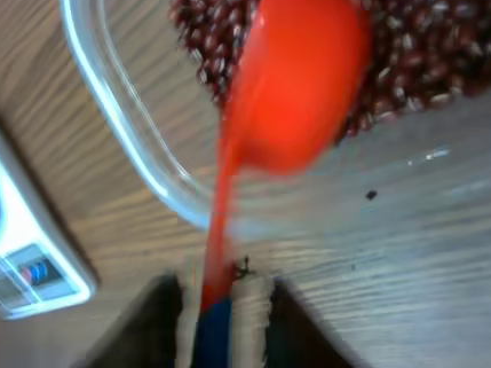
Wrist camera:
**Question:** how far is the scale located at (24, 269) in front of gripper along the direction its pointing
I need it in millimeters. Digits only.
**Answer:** 171

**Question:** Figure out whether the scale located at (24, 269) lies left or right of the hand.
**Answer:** left

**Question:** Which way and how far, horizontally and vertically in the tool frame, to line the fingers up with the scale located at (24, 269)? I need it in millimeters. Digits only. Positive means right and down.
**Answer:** -173, 142

